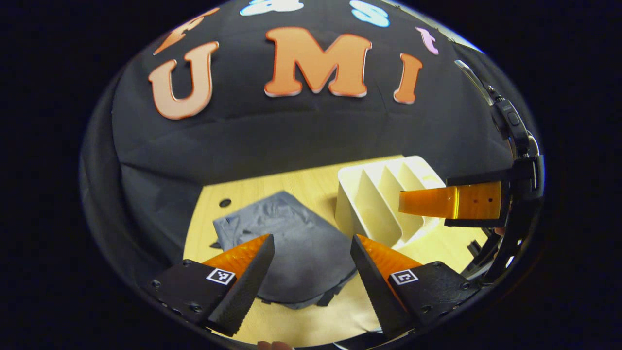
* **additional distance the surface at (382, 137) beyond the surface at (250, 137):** 0.158 meters.
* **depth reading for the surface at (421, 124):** 0.660 meters.
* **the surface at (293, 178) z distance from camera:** 0.690 meters.
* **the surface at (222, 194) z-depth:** 0.624 meters.
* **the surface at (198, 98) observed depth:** 0.346 meters.
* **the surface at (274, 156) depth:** 0.616 meters.
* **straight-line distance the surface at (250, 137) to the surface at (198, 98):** 0.265 meters.
